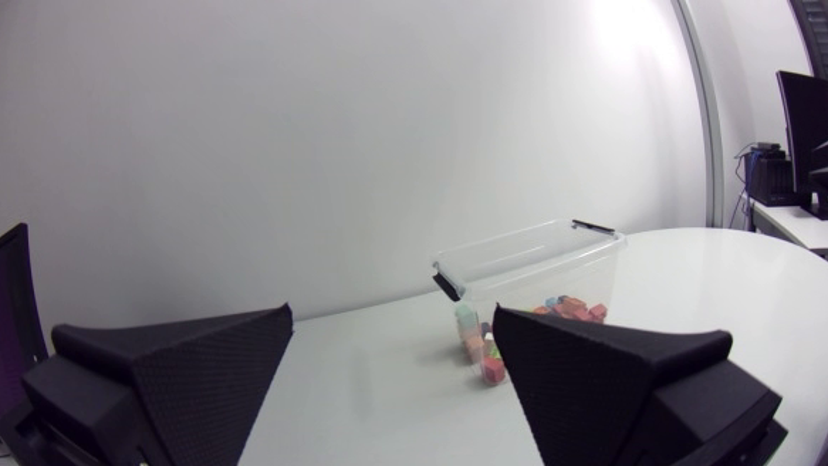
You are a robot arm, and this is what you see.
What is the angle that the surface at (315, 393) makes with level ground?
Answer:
0 deg.
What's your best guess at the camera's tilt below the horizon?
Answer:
13 deg.
